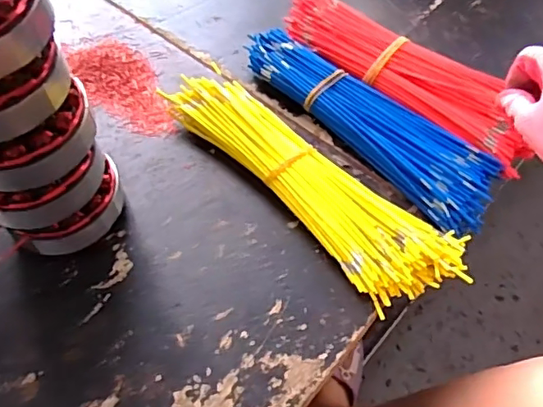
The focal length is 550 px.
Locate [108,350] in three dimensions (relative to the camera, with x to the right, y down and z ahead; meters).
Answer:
(-0.110, 0.099, 0.369)

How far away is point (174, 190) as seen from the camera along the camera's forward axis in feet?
1.451

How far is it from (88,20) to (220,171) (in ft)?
0.765

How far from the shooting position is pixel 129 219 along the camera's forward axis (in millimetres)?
428

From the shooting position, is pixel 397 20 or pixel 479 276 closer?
pixel 397 20

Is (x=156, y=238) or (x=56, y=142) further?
(x=156, y=238)

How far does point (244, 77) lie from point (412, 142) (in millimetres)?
170

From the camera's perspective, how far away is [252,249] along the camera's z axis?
0.411 metres

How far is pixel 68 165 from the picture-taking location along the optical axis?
0.346m

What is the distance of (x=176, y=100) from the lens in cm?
46.5

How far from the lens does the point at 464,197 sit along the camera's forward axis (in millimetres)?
422

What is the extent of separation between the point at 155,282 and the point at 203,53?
240 mm

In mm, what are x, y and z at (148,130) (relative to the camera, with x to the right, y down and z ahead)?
(-107, -64, 476)

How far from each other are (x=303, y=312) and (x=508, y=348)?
715 millimetres

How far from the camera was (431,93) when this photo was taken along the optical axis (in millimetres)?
472

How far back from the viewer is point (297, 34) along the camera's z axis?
513mm

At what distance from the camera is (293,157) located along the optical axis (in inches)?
16.79

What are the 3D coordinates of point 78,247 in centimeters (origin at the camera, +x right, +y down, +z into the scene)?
(-13.9, 3.2, 39.5)

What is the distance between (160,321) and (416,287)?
18.4cm

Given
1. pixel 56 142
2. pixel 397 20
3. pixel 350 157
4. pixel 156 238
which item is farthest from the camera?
pixel 397 20

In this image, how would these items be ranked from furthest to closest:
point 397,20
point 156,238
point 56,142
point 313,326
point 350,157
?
point 397,20 → point 350,157 → point 156,238 → point 313,326 → point 56,142

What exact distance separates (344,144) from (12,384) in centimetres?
30.5

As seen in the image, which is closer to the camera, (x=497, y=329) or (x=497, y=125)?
(x=497, y=125)
